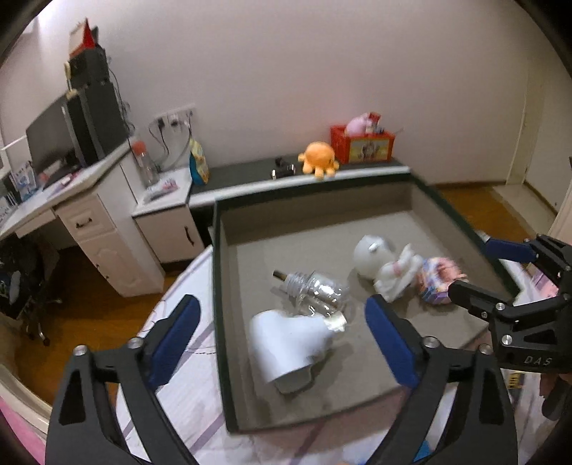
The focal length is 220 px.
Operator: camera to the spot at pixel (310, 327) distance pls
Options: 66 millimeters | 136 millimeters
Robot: 136 millimeters
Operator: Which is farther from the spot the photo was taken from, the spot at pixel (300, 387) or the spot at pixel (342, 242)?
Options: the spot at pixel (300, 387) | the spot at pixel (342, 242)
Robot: the spot at pixel (342, 242)
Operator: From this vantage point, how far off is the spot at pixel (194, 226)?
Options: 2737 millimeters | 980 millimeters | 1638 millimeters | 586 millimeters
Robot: 980 millimeters
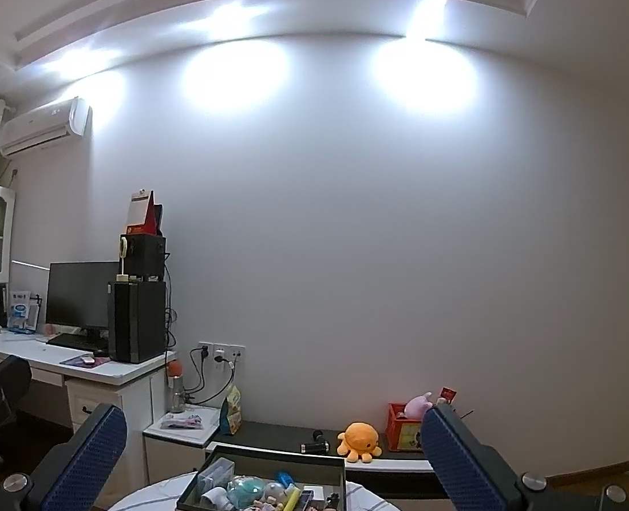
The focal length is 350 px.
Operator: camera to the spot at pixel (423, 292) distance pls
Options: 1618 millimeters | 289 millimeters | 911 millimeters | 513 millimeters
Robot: 1618 millimeters
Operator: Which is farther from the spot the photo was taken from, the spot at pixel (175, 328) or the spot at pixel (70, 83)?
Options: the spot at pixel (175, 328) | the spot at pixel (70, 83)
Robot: the spot at pixel (70, 83)
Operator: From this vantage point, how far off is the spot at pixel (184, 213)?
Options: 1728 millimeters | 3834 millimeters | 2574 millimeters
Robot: 1728 millimeters
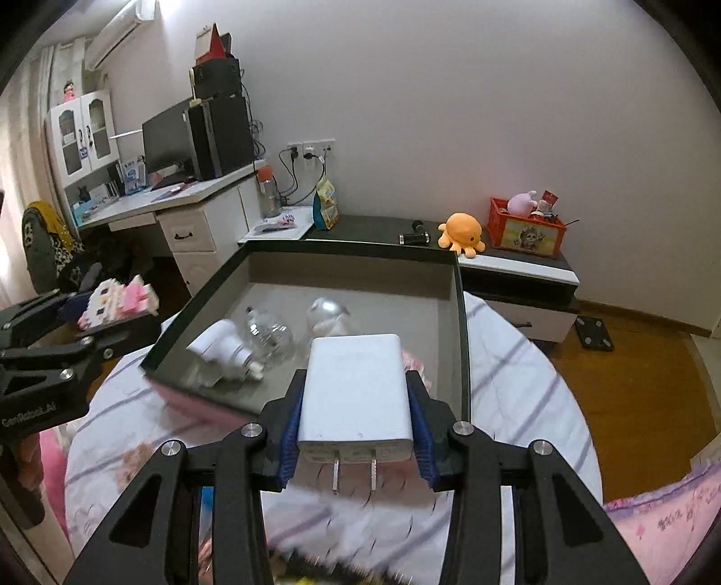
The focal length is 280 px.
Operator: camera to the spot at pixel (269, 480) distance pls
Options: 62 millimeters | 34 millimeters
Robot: 62 millimeters
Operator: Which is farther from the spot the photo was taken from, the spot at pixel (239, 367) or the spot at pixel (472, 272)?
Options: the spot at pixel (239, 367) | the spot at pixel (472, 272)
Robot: the spot at pixel (472, 272)
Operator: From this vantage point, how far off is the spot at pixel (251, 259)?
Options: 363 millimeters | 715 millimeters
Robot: 363 millimeters
